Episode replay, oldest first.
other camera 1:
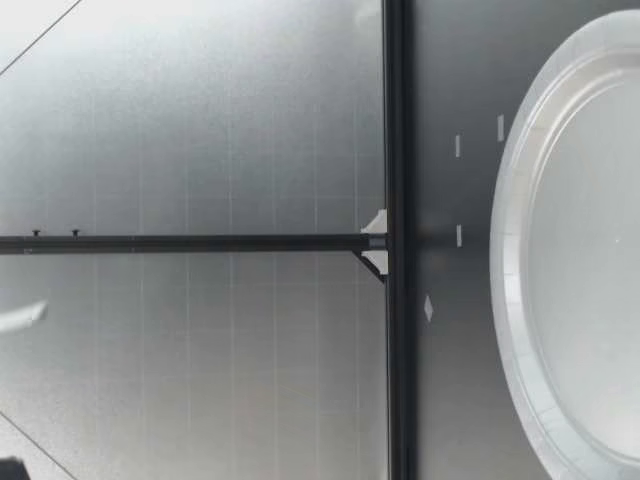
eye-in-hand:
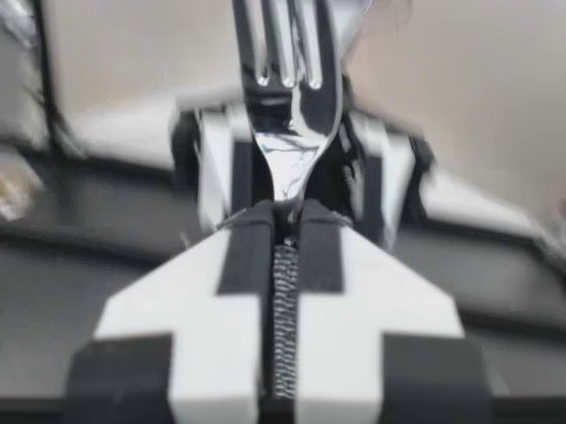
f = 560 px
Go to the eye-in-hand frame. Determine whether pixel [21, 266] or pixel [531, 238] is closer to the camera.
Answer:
pixel [21, 266]
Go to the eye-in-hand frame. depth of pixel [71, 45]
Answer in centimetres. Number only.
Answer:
75.7
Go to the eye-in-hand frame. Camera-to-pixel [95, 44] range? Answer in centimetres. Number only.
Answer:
76.7
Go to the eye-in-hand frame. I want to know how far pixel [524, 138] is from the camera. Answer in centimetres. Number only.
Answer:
88.9
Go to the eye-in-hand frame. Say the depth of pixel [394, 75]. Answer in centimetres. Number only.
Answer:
92.9
